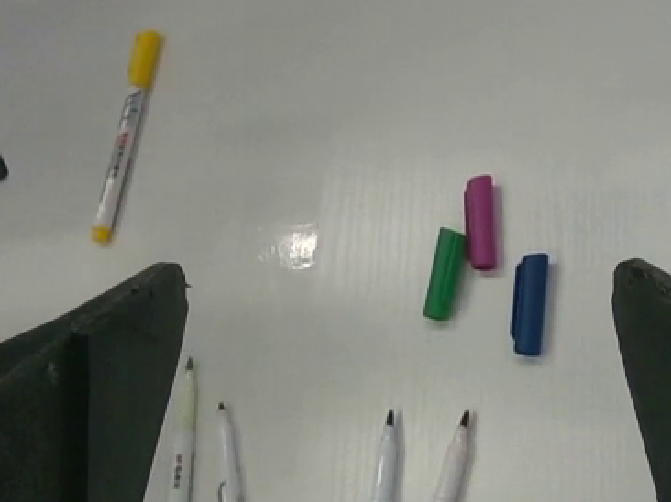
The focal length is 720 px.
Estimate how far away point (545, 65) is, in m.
0.342
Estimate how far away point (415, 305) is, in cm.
32.5
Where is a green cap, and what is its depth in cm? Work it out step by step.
Location: (444, 273)
Opposite edges: (436, 320), (454, 232)
Span in pixels = sqrt((454 - 436)^2 + (320 - 232)^2) = 90 px
Real span ≈ 3.9 cm
Depth = focal length * real span / span in pixels = 720 * 3.9 / 90 = 31.2 cm
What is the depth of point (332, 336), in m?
0.336
